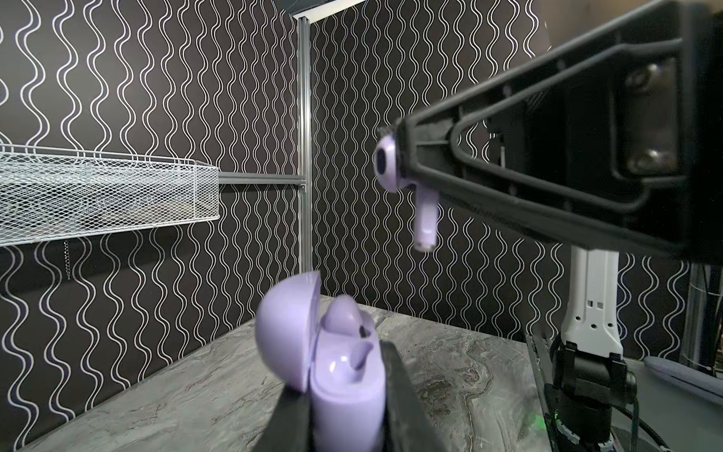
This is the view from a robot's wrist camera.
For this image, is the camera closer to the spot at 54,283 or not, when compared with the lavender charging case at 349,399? Nope
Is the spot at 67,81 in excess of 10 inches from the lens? Yep
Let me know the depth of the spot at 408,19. About 0.753 meters
